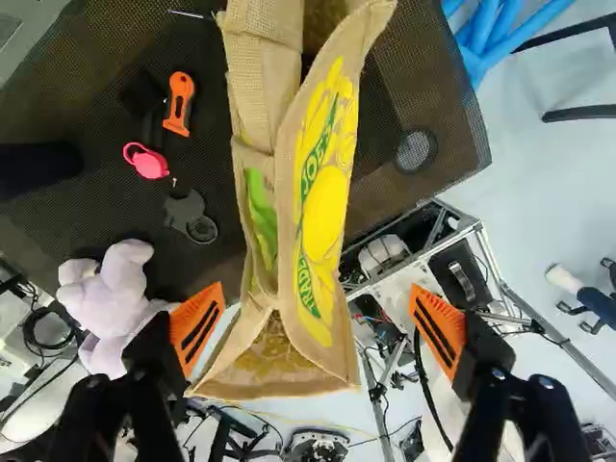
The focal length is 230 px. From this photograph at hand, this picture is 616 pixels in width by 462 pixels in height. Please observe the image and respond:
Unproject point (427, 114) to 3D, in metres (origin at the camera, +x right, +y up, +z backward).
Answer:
(0.215, 0.244, -0.444)

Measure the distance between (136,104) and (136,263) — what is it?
0.32 m

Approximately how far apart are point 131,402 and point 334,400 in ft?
7.61

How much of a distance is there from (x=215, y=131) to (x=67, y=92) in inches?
10.66

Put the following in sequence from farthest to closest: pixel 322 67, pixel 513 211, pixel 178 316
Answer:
pixel 513 211
pixel 322 67
pixel 178 316

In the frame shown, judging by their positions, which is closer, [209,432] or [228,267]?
[228,267]

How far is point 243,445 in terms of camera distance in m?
2.20

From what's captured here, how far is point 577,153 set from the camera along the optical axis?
111.8 centimetres

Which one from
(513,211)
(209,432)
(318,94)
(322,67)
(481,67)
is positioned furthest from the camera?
(209,432)

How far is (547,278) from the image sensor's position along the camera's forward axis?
4.692 feet

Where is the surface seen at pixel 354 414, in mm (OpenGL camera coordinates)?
(342, -1598, -2082)

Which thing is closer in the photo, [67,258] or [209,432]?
[67,258]

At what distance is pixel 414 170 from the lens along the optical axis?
0.49m

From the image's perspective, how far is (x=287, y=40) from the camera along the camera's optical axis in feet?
0.60

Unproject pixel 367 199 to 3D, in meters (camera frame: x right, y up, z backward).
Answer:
(0.113, 0.090, -0.519)

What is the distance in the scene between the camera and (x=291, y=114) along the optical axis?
0.576 feet

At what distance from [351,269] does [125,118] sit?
75.7 cm

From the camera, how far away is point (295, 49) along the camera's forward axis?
0.19m

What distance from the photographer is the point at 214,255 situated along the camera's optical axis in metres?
0.56

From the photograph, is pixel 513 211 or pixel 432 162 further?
pixel 513 211

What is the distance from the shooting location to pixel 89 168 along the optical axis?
0.46 meters

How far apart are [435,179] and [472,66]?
2.164 ft

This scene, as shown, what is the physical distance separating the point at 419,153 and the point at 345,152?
193 millimetres
